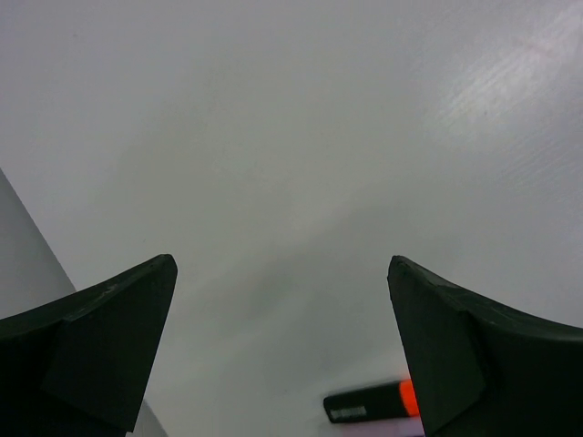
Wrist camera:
Lateral shift needed to align the end effector with the orange highlighter? Tell me briefly. 0.08 m right, roughly.
